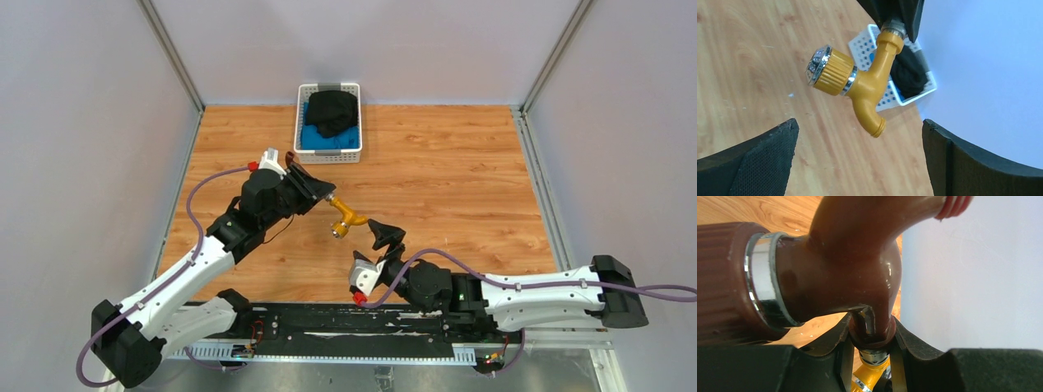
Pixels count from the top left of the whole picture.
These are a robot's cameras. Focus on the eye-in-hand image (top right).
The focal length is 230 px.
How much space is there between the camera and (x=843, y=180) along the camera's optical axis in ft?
1.378

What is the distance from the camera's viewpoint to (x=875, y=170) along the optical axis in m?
0.503

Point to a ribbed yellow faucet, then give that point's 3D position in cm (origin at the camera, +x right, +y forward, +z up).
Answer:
(861,83), at (-0.7, 19.1, 1.2)

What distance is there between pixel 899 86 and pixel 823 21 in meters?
0.265

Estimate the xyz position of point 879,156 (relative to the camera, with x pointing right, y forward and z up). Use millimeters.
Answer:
(23, 529, -137)

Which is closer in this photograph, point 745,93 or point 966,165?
point 966,165

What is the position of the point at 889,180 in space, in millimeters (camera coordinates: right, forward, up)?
(45, 527, -191)

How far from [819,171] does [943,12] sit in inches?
23.80

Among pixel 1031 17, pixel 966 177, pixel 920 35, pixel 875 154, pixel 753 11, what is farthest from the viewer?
pixel 920 35

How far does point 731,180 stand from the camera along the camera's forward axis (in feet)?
0.253

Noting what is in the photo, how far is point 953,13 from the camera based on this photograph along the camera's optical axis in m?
0.697

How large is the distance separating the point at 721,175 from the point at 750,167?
0.058 feet

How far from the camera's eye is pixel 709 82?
297 millimetres

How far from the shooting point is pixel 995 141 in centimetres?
68.5

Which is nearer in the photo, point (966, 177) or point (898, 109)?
point (966, 177)

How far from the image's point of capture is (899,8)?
0.223 meters

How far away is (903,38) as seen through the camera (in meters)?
0.218

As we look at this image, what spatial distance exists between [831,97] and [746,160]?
1.269 ft
